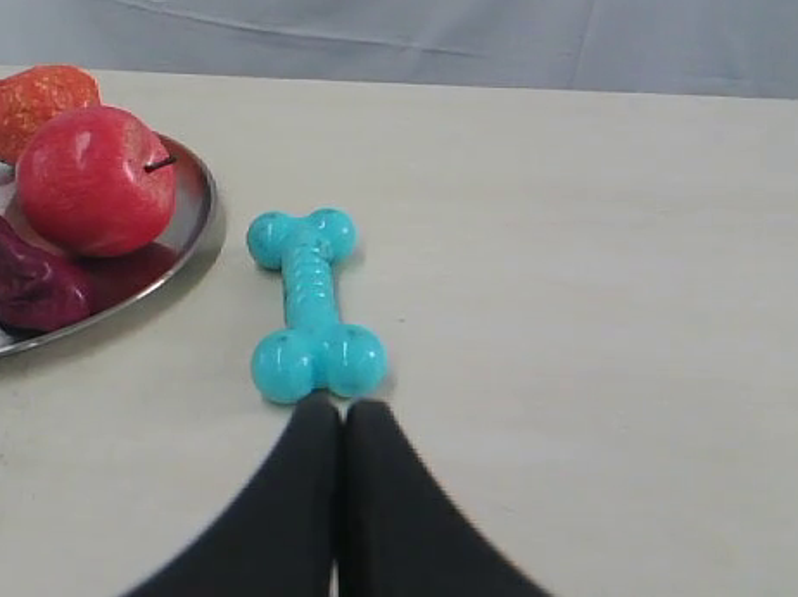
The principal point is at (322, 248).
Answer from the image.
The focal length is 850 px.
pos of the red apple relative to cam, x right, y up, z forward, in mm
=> (-115, 39, 433)
